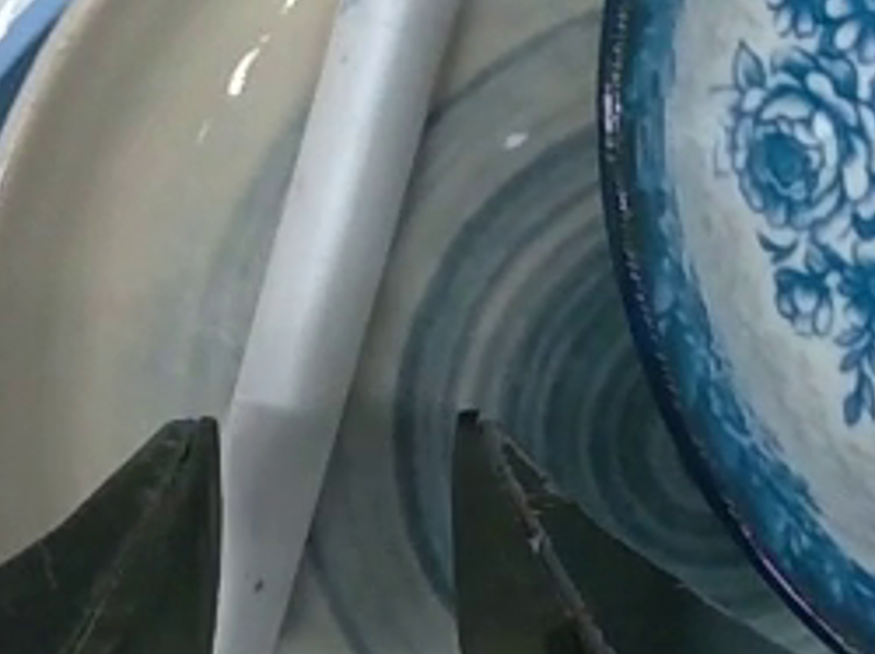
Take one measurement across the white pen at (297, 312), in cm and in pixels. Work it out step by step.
Physical span ≈ 1.4 cm
Edge pixels: (256, 301), (367, 332)
Span in the image = sqrt((367 - 256)^2 + (332 - 301)^2) = 115 px
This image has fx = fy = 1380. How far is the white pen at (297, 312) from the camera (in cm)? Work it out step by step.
Depth = focal length * physical span / span in the image = 1380 * 1.4 / 115 = 16.8 cm
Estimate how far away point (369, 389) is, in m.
0.17
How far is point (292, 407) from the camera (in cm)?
16.8
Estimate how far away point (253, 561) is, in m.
0.17
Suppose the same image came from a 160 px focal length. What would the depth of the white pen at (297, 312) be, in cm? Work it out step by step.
Depth = focal length * physical span / span in the image = 160 * 1.4 / 115 = 1.9 cm
